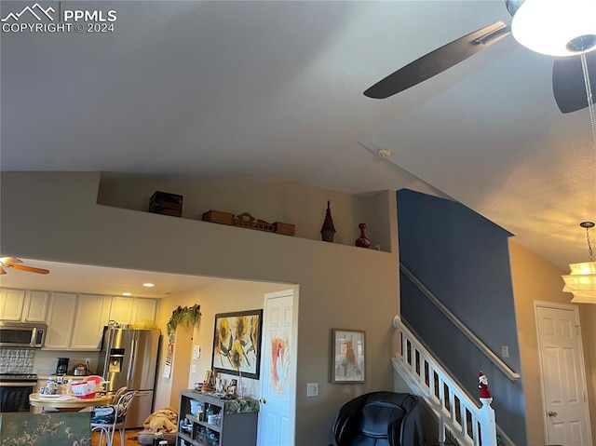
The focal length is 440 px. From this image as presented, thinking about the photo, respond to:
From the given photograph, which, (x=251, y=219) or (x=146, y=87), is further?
(x=251, y=219)

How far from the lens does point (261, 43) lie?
214 centimetres

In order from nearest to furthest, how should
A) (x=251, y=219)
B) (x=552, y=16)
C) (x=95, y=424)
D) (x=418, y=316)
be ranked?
(x=552, y=16)
(x=251, y=219)
(x=95, y=424)
(x=418, y=316)

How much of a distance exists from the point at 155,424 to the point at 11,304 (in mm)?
3128

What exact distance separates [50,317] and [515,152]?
7.32 metres

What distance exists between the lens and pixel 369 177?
16.3 feet

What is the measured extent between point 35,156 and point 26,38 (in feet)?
4.76

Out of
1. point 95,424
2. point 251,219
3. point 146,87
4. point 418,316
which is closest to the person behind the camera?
point 146,87

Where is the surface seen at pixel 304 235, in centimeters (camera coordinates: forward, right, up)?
(500, 7, -14)

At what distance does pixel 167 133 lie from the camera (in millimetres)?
2930

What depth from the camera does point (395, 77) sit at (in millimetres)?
1793

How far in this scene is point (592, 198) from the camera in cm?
402

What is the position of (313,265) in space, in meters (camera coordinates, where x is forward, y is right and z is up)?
(4.56, 0.16, -0.45)

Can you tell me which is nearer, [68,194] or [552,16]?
[552,16]

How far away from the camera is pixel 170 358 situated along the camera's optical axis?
7.22m

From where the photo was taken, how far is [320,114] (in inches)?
125

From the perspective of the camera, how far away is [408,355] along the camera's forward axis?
16.9 feet

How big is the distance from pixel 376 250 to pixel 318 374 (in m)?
1.66

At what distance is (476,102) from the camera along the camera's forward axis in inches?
129

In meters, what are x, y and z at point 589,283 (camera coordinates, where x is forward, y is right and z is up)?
(3.98, 2.66, -0.55)

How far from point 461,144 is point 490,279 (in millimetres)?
2210

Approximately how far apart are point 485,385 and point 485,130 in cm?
208

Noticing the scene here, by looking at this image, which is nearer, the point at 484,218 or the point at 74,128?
the point at 74,128
